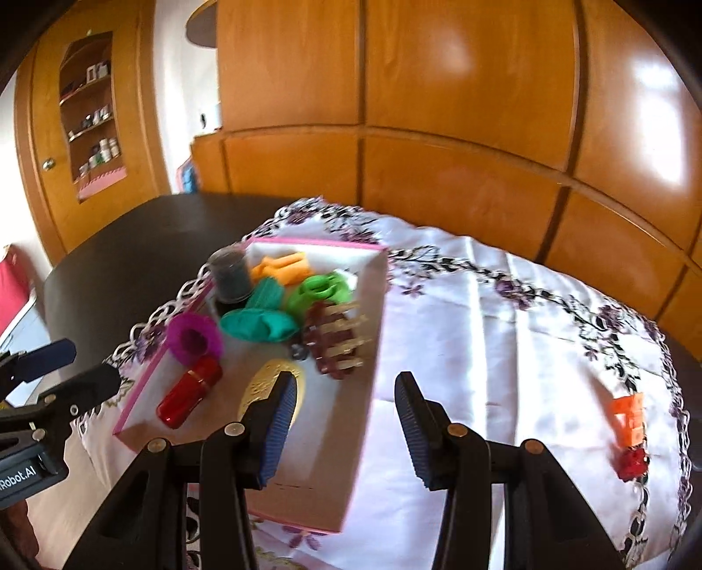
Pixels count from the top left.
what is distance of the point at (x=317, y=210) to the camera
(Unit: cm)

It's roughly 48.6 cm from the lens.

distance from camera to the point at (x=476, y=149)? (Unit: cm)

Roughly 36.1 cm from the viewpoint.

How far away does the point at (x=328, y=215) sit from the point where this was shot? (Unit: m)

It's about 0.460 m away.

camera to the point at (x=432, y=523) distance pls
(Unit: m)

It's about 0.133 m away.

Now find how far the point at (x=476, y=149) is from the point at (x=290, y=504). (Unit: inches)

Best guess: 20.6 in.

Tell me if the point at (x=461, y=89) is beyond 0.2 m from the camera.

yes

